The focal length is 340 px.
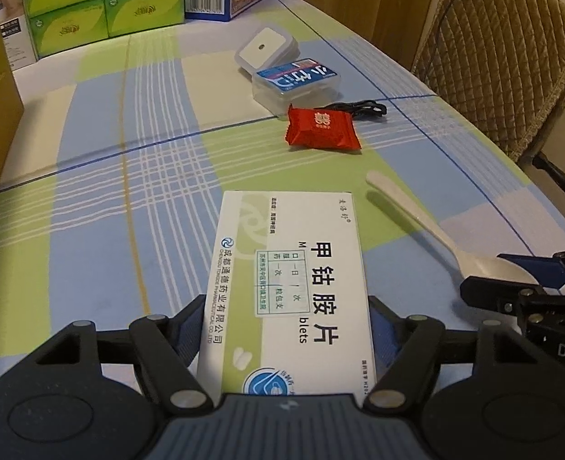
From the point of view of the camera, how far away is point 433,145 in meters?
0.319

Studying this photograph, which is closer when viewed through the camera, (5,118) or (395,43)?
(5,118)

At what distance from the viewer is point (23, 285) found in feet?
0.625

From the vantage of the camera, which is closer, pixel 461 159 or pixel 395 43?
pixel 461 159

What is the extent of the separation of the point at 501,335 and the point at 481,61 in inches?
32.88

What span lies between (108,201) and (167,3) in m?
0.394

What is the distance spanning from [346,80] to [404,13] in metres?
0.640

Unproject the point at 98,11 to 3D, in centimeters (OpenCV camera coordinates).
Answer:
(-29.4, -34.0, 39.5)

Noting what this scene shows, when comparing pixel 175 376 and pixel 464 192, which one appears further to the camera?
pixel 464 192

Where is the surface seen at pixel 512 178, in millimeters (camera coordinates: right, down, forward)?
(246, -53, 299)

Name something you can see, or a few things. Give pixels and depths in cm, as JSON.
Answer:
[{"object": "checked cloth", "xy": [113, 203], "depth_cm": 24.4}, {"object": "pale speckled plastic spoon", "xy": [403, 201], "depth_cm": 23.3}]

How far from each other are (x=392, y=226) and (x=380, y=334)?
143 mm

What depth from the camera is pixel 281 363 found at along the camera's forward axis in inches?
4.81

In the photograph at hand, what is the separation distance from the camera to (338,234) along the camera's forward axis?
0.160m

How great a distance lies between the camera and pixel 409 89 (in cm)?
38.9

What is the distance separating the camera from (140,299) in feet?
0.650

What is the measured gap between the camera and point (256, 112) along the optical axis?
32.7 centimetres

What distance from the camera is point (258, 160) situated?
28.4 cm
